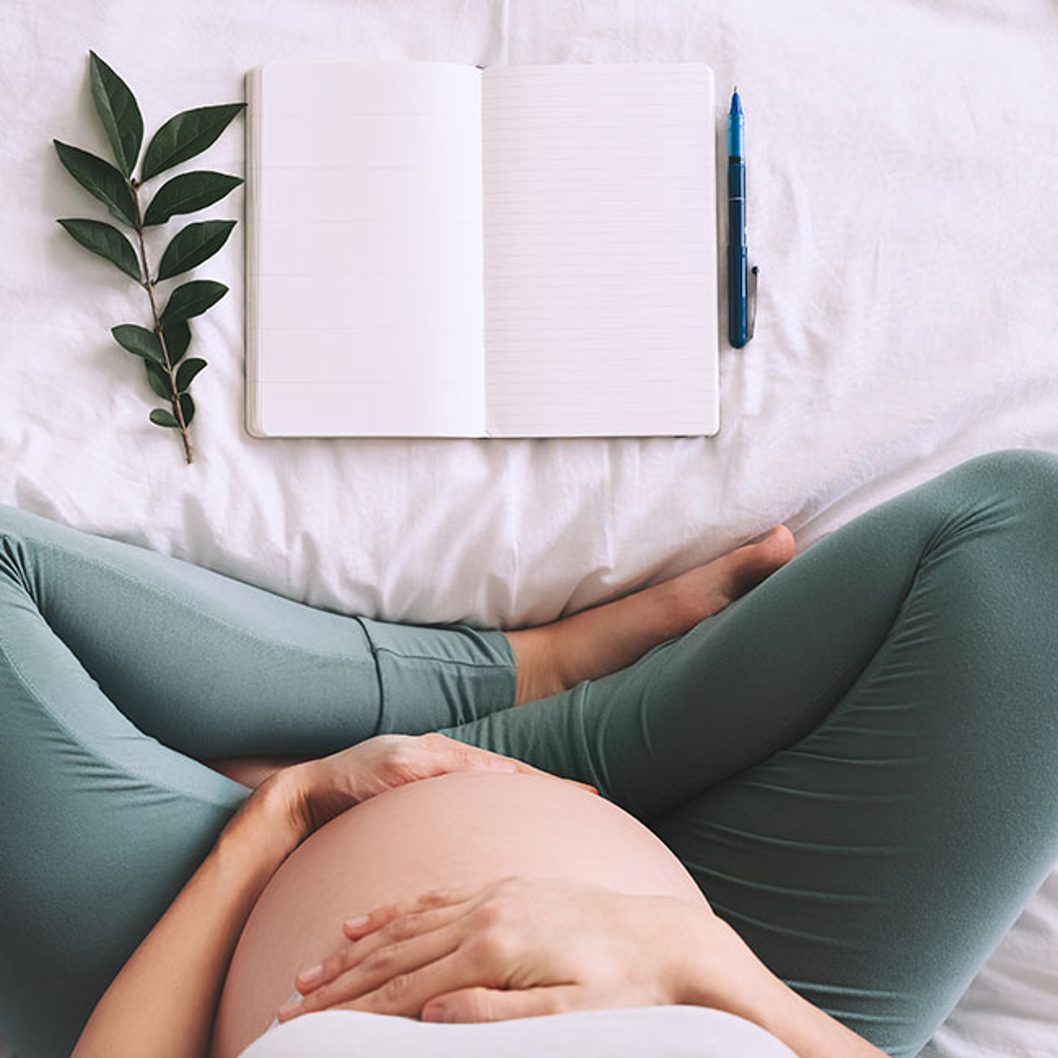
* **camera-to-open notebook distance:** 0.961 m.
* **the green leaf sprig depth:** 0.945 m.
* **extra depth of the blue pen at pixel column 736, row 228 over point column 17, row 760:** 0.156 m.
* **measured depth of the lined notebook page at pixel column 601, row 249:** 0.962 m.
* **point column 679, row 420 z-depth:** 0.962 m.
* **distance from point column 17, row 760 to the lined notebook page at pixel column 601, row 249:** 0.417 m.
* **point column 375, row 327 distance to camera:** 0.950 m.
